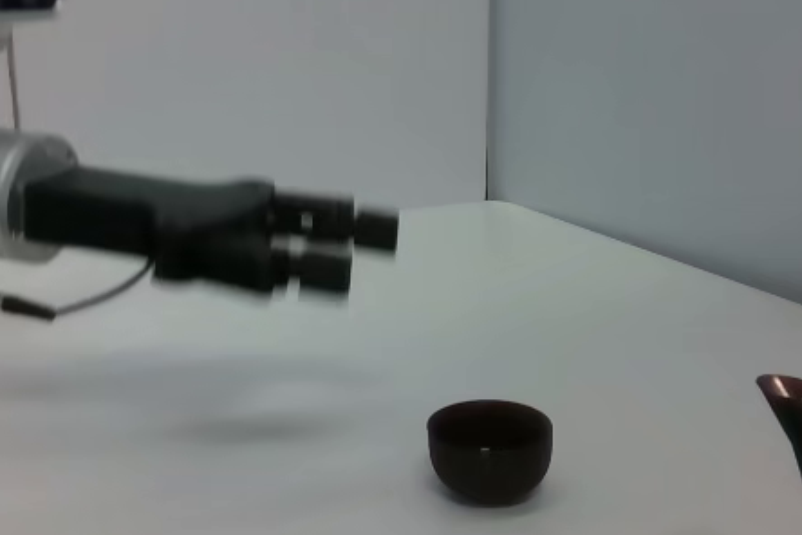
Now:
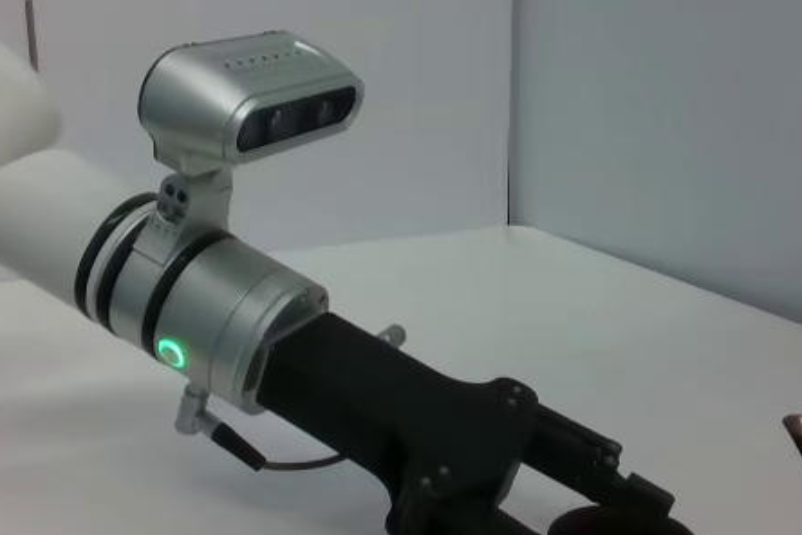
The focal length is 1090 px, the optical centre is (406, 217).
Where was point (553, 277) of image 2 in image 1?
[530, 251]
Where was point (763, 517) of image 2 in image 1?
[737, 479]
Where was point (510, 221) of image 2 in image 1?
[488, 197]
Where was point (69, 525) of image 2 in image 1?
[49, 493]
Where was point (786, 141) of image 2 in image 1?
[761, 114]
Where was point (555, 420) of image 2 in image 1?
moved
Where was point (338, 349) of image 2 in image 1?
moved
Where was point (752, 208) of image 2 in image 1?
[727, 181]
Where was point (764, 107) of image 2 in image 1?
[739, 80]
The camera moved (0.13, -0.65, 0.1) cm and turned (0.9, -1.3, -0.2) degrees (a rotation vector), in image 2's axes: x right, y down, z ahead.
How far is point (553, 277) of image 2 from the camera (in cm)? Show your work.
In image 1: (530, 251)
Lens distortion: small
Without the rotation = (530, 251) rotated by (-0.9, 1.3, 0.2) degrees = (555, 269)
Parallax in y = 269 − 277 = -8 px, too small to triangulate
Estimated depth ≈ 82.4 cm
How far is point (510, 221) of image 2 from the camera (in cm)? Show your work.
In image 1: (488, 197)
Lens distortion: small
Without the rotation = (488, 197) rotated by (-0.9, 1.3, 0.2) degrees = (513, 214)
Parallax in y = 214 − 221 = -7 px, too small to triangulate
Estimated depth ≈ 100.1 cm
